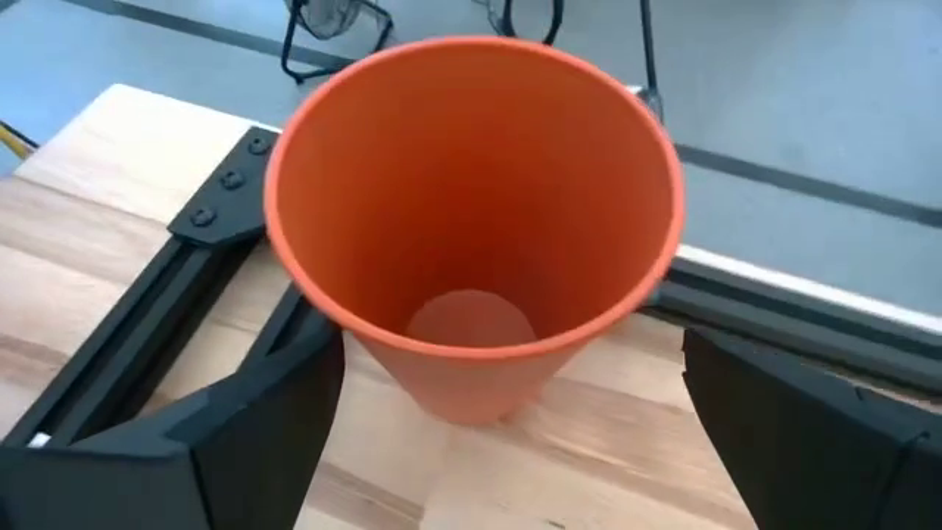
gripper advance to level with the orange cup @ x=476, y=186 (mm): 43
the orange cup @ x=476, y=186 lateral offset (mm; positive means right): -10
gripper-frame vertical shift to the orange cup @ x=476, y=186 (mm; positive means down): -30
